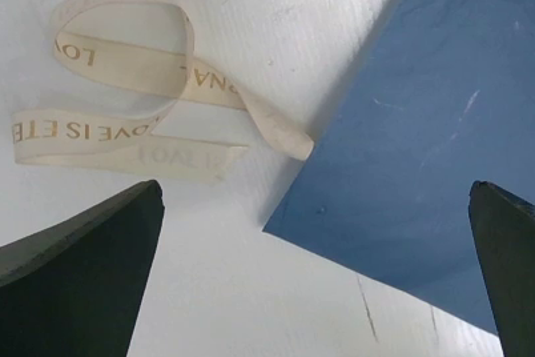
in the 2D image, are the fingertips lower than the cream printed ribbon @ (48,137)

Yes.

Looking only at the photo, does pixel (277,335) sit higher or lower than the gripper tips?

Pixel (277,335) is lower in the photo.

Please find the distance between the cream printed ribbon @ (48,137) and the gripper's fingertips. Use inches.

6.9 inches, roughly.

